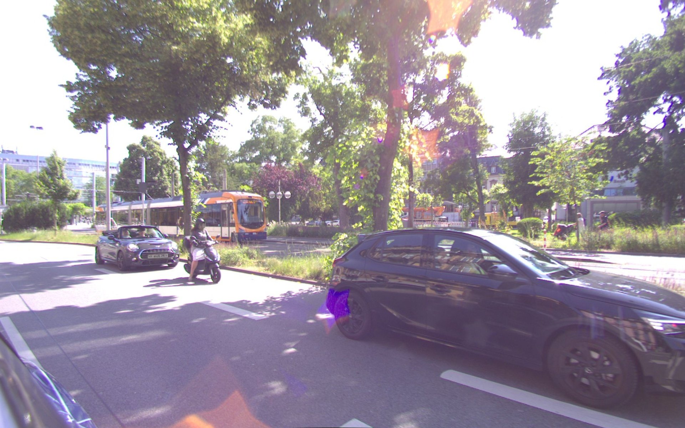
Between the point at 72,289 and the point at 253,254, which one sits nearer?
the point at 72,289

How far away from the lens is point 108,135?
73.8ft

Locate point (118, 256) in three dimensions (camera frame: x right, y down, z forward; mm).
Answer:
(-6808, 1333, 11085)

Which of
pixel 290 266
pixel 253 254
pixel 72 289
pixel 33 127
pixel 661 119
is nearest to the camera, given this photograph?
pixel 72 289

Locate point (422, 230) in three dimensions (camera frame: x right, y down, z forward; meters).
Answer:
(1.01, 0.21, 4.22)

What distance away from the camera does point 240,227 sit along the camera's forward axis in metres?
21.5

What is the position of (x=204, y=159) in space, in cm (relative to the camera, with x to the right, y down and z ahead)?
(-1611, -629, 4340)

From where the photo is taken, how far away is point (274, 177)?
126 feet

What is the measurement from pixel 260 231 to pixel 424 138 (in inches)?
607

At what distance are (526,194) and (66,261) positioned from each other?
4188 cm

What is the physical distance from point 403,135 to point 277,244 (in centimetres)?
1441

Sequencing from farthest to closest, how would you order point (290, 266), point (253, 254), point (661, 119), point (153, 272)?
point (661, 119), point (253, 254), point (153, 272), point (290, 266)

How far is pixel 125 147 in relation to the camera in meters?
59.9

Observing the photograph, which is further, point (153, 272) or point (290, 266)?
point (153, 272)

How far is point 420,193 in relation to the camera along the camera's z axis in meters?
9.22

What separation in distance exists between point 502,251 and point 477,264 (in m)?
1.19

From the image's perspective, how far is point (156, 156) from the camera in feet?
192

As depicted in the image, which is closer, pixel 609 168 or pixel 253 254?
pixel 253 254

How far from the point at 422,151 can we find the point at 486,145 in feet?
144

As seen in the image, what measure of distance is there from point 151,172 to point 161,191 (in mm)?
3840

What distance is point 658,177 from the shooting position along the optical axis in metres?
20.3

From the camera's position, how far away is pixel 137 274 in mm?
10176

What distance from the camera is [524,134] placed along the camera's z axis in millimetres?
37729
